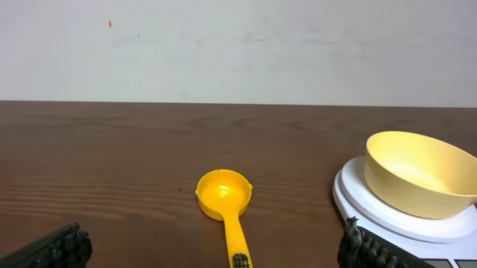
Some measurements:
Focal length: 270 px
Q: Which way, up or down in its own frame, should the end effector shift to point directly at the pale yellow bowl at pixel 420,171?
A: Down
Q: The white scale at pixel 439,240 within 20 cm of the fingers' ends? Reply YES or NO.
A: NO
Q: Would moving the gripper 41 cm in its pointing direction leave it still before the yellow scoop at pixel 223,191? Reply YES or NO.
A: NO
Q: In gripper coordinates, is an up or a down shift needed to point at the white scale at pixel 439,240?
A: Down
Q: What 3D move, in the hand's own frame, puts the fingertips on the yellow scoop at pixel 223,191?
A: 0.9 cm right; 13.4 cm down; 21.8 cm forward
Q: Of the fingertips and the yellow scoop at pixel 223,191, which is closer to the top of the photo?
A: The yellow scoop at pixel 223,191
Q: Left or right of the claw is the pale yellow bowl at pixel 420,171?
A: Right
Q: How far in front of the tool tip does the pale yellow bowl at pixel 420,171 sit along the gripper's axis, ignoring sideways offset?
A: 21.1 cm
